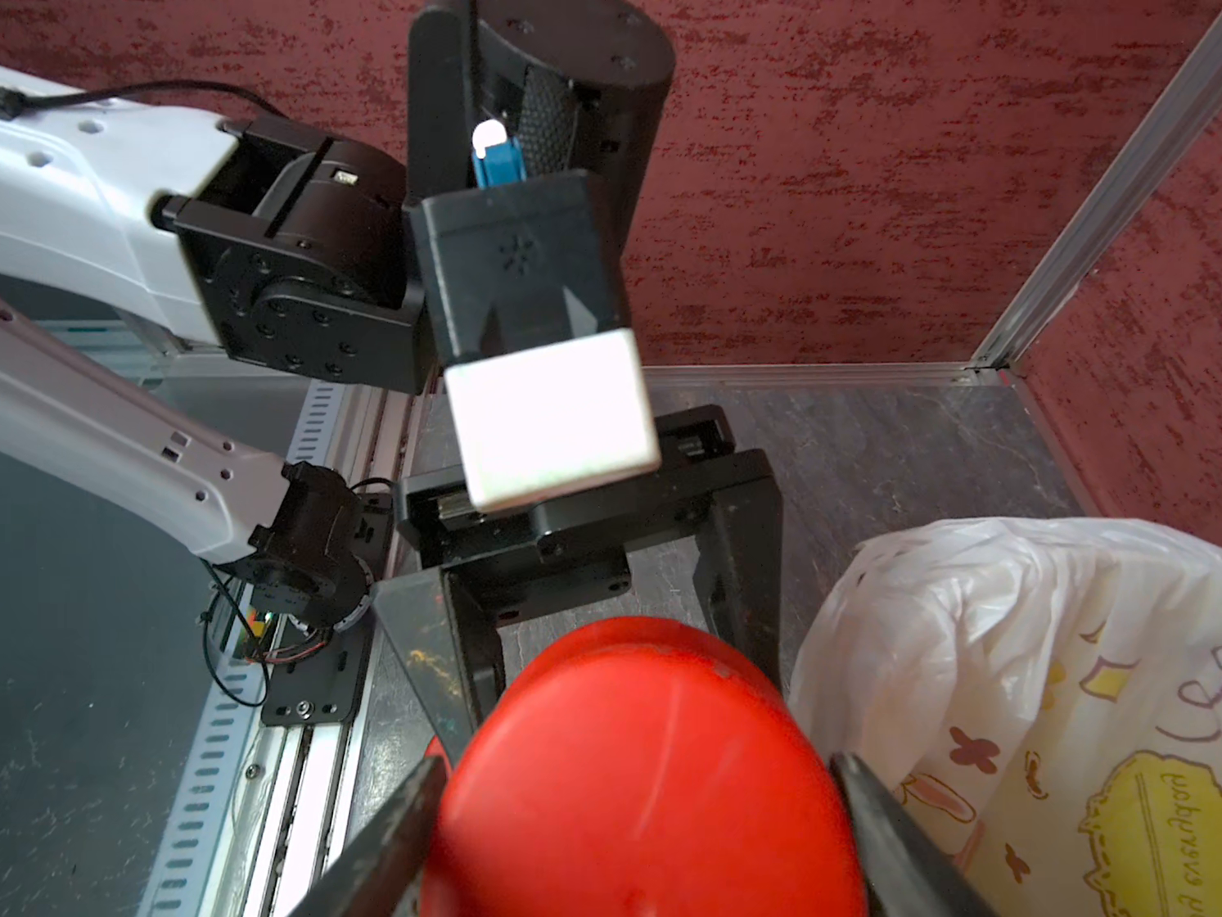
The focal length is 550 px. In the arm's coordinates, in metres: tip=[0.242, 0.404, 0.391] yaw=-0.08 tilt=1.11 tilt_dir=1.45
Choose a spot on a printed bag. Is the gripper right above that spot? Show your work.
Printed bag: pixel (1044, 682)
Where the gripper would land: (633, 795)
Error right in the image ≈ 0.169 m
Error up in the image ≈ 0.056 m
Image right, in the arm's axes = (cos(yaw), sin(yaw)) = (cos(-0.08), sin(-0.08)) = (0.997, -0.080)
Image up, in the arm's axes = (-sin(yaw), cos(yaw)) = (0.080, 0.997)
Move = error right * image right + error up * image up = 0.169 * (0.997, -0.080) + 0.056 * (0.080, 0.997) = (0.173, 0.042) m
Target = tip + move = (0.242, 0.404) + (0.173, 0.042) = (0.415, 0.446) m
Distance to move = sqrt(0.173^2 + 0.042^2) = 0.178 m
Lined up (within 0.02 m)? 0.178 >= 0.02, so no
